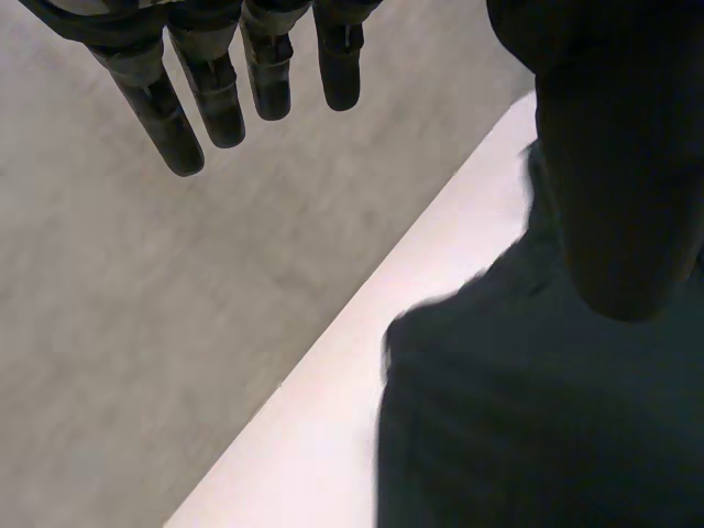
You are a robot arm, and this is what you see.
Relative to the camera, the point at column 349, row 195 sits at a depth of 76.6 cm.
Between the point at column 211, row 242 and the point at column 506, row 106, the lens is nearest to the point at column 211, row 242.
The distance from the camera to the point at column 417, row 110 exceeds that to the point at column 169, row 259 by 17.5 cm.
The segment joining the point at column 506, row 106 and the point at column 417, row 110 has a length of 22.5 cm.
